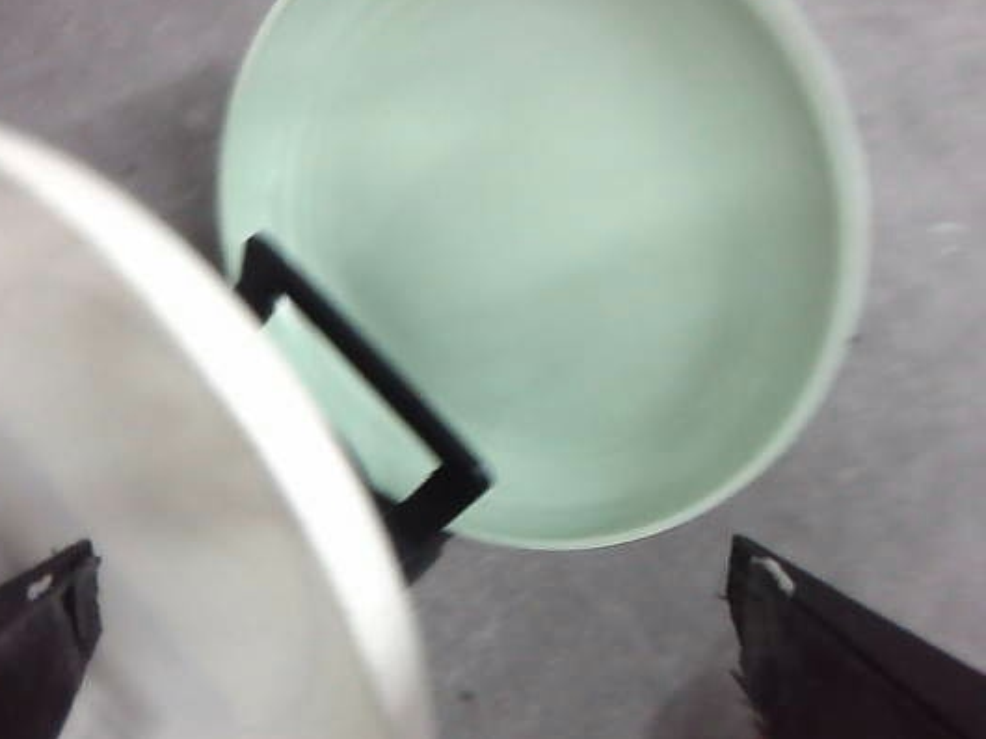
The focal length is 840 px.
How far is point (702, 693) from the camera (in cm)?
31.9
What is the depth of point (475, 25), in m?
0.264
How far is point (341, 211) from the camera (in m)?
0.298
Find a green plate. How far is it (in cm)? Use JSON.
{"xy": [549, 144], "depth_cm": 26.6}
